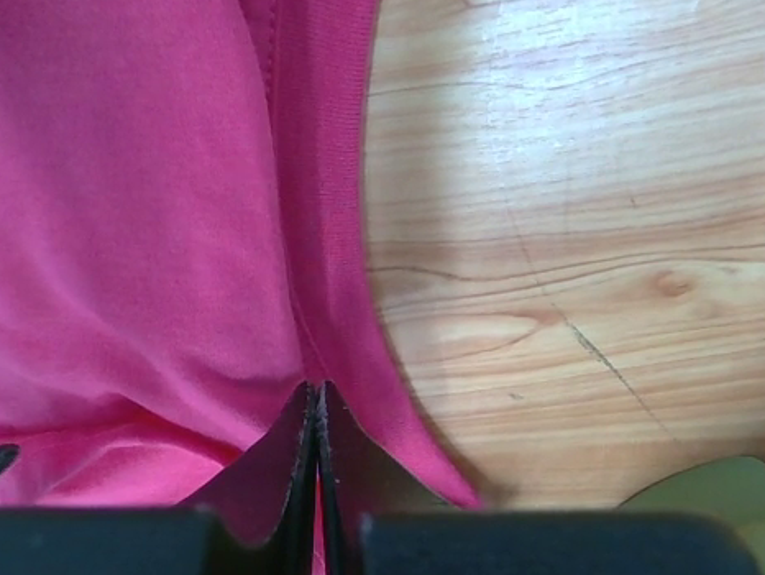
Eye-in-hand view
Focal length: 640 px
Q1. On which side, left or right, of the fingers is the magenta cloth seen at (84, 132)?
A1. left

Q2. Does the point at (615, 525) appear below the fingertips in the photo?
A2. yes

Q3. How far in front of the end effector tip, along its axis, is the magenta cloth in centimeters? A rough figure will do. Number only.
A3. 3

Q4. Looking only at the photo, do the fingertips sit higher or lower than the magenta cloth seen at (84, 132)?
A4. lower

